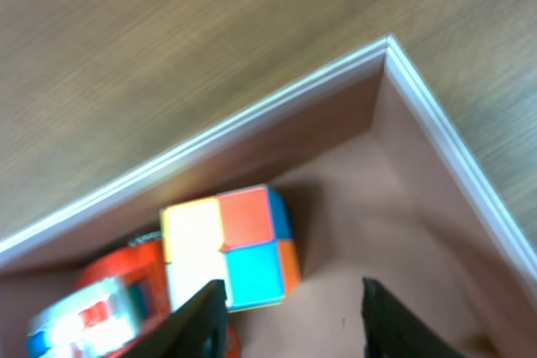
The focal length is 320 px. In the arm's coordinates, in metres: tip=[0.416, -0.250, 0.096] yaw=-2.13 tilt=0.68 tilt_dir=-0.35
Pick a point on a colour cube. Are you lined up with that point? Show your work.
Colour cube: at (229, 243)
Spot straight below the gripper: (323, 270)
Error right in the picture: about -0.040 m
Error up in the picture: about 0.015 m
Picture right, in the arm's axes = (cos(yaw), sin(yaw)) = (cos(-2.13), sin(-2.13)) = (-0.531, -0.848)
Picture up, in the arm's axes = (-sin(yaw), cos(yaw)) = (0.848, -0.531)
Move = error right * picture right + error up * picture up = -0.040 * (-0.531, -0.848) + 0.015 * (0.848, -0.531) = (0.034, 0.026) m
Goal = tip + move = (0.416, -0.250) + (0.034, 0.026) = (0.450, -0.224) m
Length of the move = sqrt(0.034^2 + 0.026^2) = 0.043 m
Lined up (within 0.02 m)? 0.043 >= 0.02, so no
